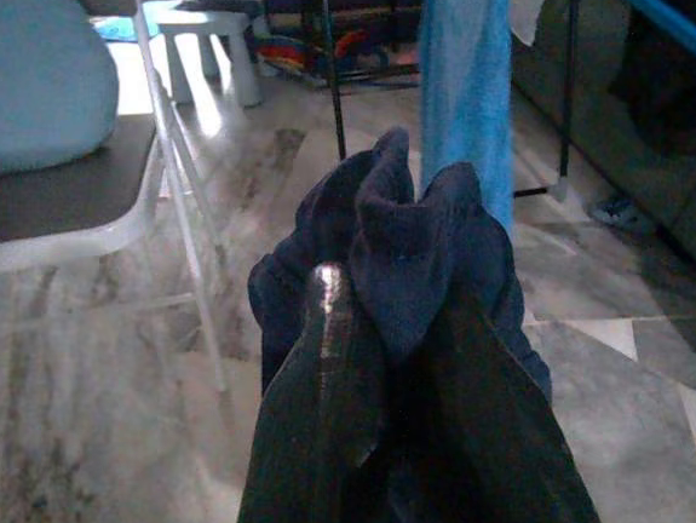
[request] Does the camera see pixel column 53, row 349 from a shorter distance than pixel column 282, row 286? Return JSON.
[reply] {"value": false}
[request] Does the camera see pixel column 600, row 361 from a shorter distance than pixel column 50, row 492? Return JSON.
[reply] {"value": false}
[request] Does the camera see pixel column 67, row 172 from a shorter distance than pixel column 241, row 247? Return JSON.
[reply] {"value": true}
